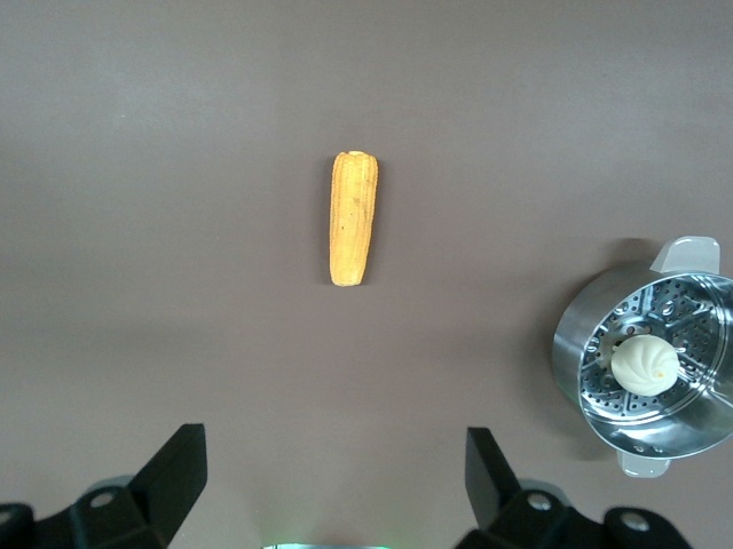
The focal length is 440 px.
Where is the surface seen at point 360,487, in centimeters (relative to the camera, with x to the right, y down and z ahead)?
(-1.3, 30.9, 64.4)

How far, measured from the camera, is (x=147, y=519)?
0.370 feet

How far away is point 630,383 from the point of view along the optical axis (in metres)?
0.568

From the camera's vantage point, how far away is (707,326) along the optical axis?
23.18 inches

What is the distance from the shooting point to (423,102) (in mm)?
516

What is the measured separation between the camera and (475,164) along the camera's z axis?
21.03 inches

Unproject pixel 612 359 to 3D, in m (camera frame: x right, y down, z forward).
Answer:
(0.327, 0.113, 0.593)

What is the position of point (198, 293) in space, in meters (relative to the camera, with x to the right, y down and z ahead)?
(-0.219, 0.022, 0.566)

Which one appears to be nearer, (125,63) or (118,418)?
(125,63)

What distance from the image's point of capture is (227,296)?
22.38 inches

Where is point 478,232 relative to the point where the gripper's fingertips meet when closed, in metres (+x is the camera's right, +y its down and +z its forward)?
(0.147, -0.114, 0.391)

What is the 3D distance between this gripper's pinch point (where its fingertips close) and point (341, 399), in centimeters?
45.8

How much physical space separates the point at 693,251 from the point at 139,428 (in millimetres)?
739

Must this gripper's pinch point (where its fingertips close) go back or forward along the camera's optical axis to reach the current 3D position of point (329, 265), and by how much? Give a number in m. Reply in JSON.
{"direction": "forward", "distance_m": 0.398}

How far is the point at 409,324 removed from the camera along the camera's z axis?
1.912 ft

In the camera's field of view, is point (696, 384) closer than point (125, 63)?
No

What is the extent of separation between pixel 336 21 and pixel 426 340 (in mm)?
400

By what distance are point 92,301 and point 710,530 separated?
954mm

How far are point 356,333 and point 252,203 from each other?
212 mm

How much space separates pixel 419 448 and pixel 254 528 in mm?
278

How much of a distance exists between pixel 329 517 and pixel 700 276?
588 mm

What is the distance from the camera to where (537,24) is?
0.498 meters

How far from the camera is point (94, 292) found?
0.563 m

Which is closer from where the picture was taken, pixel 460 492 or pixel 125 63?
pixel 125 63

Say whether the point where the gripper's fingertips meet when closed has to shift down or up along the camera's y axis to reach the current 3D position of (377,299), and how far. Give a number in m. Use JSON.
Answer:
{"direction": "up", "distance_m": 0.030}
